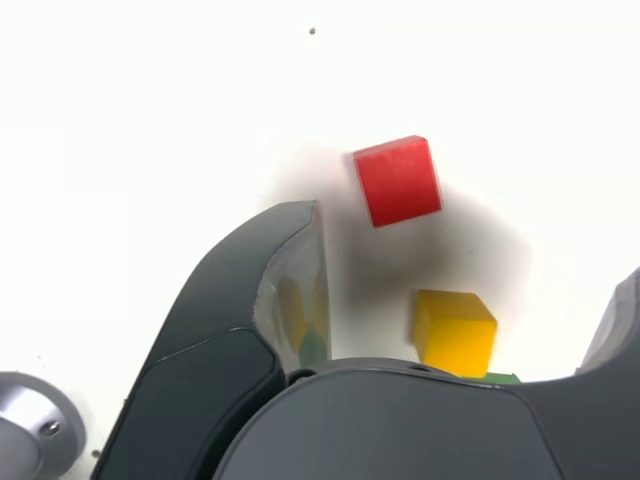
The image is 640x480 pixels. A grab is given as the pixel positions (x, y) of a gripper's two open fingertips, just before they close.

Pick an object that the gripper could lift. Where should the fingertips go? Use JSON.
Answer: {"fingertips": [[343, 190], [442, 162]]}

